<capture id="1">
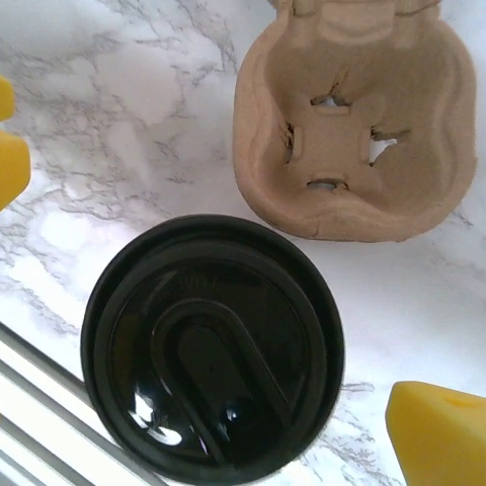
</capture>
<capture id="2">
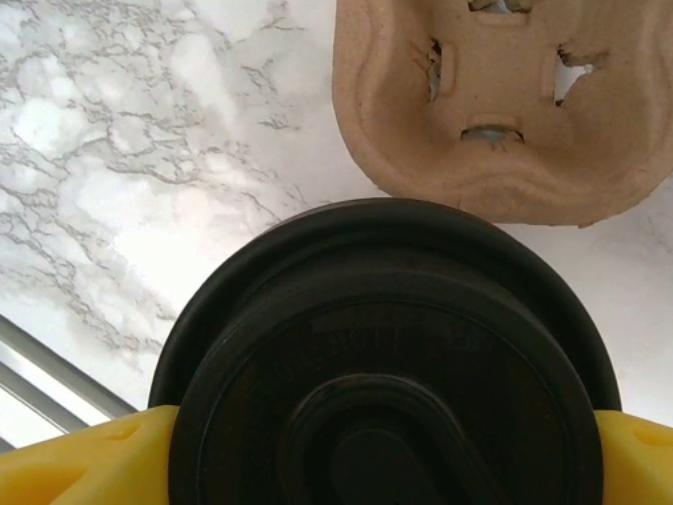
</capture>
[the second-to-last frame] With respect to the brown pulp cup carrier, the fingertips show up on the left side of the frame.
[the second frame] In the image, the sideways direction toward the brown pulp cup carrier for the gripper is right.
